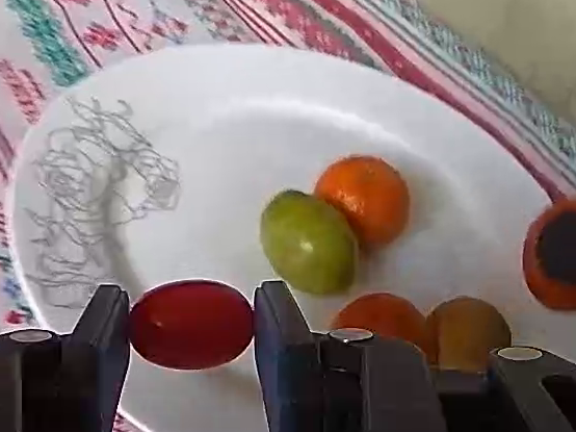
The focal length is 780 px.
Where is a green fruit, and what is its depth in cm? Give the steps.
Pixel: (309, 240)
Opposite edges: (261, 220), (356, 267)
Size in pixels = √((356 - 261)² + (267 - 220)²) = 106 px
Actual size ≈ 3.3 cm
Distance = focal length × actual size / size in pixels = 780 × 3.3 / 106 = 24.3 cm
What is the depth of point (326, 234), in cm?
23.2
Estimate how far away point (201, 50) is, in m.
0.322
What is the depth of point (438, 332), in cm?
21.3
